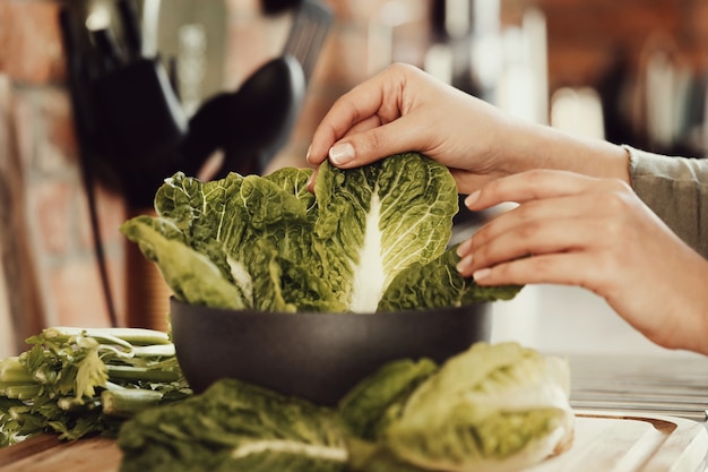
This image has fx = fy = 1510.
The actual length of the dark ceramic bowl at <314, 344> is close to 8.5 inches.
The dark ceramic bowl at <314, 344> has a depth from the camera of 40.6 inches.
